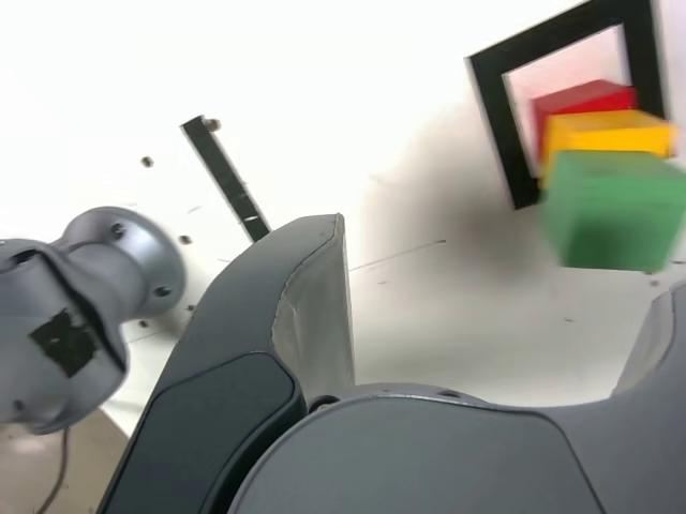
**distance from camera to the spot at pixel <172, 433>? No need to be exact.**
0.06m

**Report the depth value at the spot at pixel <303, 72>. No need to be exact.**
0.26m

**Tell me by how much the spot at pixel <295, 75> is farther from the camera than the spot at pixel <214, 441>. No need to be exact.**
0.20m

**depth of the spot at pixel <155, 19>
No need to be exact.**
0.26m

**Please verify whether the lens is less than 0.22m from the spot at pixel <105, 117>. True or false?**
false

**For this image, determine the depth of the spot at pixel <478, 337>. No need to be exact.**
0.34m

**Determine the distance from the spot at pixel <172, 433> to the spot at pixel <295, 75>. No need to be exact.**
0.25m

